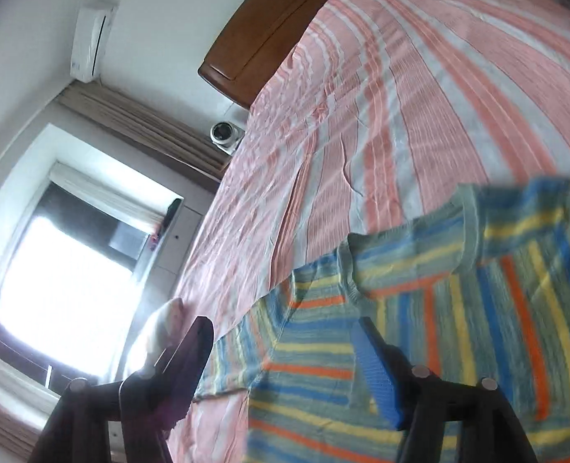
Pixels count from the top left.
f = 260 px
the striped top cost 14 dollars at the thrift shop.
Q1. distance from camera to the spot at column 70, row 271? I need it in m.
A1. 2.012m

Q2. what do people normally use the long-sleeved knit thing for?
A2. it's worn on the upper body to keep warm.

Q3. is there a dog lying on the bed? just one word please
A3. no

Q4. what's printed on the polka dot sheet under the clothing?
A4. the sheet isn't polka dot, it has reddish and pale stripes.

Q5. Which is closer to the camera if you compare the spot at column 488, row 149 and the spot at column 430, row 329?
A5. the spot at column 430, row 329

Q6. Not the pixel distance, the real one: how far is the striped sweater located at column 463, row 323 from the spot at column 325, row 87? I need it in m.
A6. 0.786m

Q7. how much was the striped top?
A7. 14 dollars

Q8. Quick one: the spot at column 277, row 130 or the striped sweater located at column 463, row 323, which is farther out from the camera?
A8. the spot at column 277, row 130

